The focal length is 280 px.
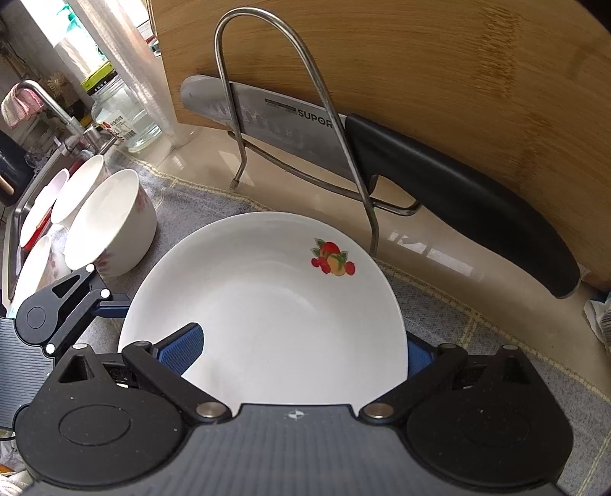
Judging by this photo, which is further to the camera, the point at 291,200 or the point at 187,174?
the point at 187,174

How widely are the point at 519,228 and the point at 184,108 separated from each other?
0.256m

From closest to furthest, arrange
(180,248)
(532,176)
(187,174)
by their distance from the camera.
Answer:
(532,176) → (180,248) → (187,174)

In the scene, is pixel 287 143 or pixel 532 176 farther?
pixel 287 143

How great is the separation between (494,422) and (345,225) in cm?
15.9

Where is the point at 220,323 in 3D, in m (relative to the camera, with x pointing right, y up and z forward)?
(-0.048, -0.040, 0.177)

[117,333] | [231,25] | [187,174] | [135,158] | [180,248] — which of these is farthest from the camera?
[135,158]

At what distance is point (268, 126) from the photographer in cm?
16.0

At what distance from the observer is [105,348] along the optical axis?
203 mm

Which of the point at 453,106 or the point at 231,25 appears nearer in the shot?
the point at 453,106

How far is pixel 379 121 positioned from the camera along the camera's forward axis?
0.119 metres

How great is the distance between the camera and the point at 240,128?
183 mm

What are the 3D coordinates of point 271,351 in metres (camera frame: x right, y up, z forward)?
(-0.014, -0.052, 0.159)

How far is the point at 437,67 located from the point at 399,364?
0.402 feet

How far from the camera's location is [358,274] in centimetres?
14.5

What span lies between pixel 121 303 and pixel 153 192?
0.153m

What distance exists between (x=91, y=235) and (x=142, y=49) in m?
0.202

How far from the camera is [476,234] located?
0.335 feet

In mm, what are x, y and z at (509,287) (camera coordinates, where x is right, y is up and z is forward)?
(130, -16, 137)

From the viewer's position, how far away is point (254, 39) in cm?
12.3

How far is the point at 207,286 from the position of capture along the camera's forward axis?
7.37 inches

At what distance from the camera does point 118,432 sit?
0.137ft
